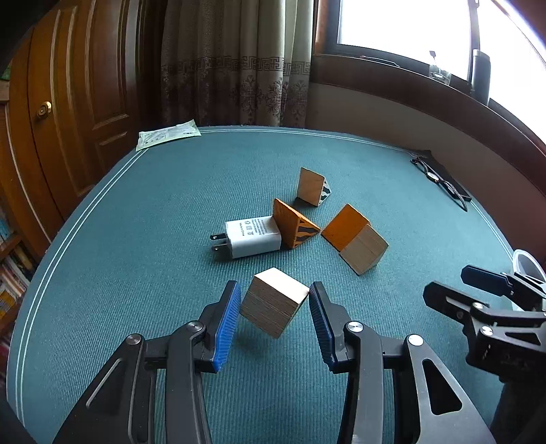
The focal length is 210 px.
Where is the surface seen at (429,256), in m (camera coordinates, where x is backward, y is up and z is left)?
(-0.192, -0.029, -0.180)

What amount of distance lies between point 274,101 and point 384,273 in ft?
1.984

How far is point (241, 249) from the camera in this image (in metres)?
0.169

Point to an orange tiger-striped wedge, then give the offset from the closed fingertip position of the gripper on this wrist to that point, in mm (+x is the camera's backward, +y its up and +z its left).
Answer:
(293, 223), offset (-41, 41, -17)

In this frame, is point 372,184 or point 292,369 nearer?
point 292,369

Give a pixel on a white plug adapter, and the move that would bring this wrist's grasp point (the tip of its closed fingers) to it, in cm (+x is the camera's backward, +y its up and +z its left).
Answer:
(251,236), offset (-3.9, 3.1, 1.7)

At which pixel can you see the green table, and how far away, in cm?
[341,163], 33.4 cm

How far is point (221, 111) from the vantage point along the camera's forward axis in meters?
0.676

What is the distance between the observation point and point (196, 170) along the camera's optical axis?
287 mm

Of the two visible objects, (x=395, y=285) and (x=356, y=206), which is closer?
(x=395, y=285)

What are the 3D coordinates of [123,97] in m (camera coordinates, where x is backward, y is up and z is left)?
(-0.604, 0.587, 0.660)

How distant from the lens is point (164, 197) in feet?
0.774

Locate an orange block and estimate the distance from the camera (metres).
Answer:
(345, 227), 0.193 metres

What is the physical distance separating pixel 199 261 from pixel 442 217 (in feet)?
1.115

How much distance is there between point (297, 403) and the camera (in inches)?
3.85

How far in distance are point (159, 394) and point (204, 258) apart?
120mm

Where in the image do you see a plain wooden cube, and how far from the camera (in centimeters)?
(274, 305), 11.1 centimeters

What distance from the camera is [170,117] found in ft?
2.286

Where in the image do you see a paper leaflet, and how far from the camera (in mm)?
[167, 133], 394 mm

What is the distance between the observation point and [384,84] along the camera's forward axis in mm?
444

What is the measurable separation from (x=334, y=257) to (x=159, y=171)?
0.278 m

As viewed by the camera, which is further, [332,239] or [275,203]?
[332,239]

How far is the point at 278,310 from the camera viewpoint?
0.362 feet
